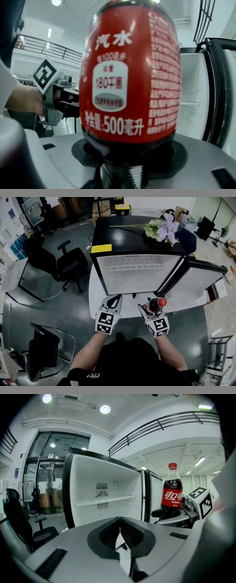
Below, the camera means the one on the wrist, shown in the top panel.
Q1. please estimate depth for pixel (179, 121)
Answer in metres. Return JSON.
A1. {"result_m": 0.268}

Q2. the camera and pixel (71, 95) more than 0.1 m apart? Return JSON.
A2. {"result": true}

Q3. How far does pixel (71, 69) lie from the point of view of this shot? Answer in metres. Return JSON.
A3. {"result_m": 3.612}

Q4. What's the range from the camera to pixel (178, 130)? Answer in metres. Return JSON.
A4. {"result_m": 0.264}

